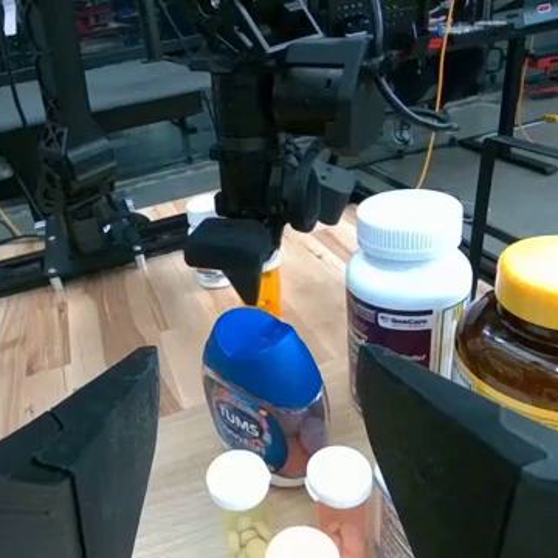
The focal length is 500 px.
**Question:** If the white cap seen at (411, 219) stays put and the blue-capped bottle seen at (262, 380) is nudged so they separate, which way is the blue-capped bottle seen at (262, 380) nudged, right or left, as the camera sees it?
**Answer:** left

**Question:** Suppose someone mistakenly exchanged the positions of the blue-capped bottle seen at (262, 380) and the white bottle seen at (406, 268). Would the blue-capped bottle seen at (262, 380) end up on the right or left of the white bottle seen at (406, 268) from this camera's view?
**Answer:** right

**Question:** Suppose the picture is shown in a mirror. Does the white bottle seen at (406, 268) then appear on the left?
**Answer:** yes

